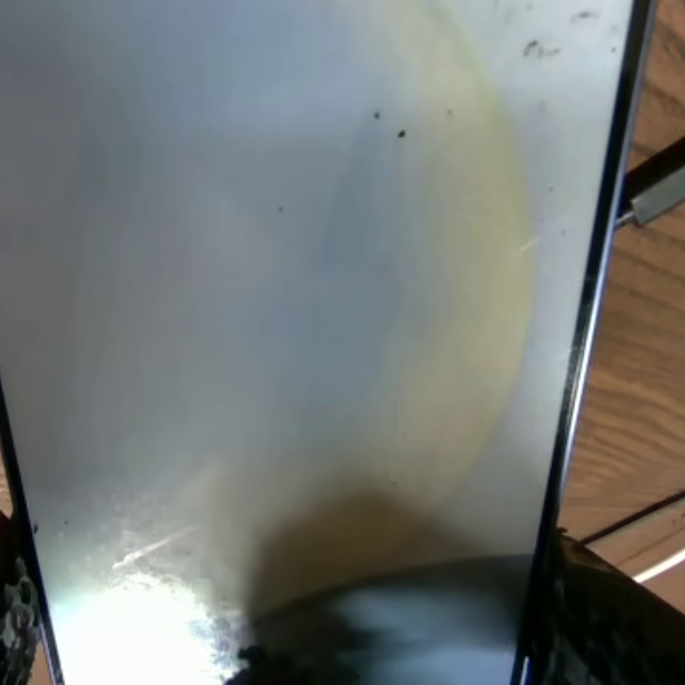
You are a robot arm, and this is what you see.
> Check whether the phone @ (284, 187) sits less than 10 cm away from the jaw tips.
yes
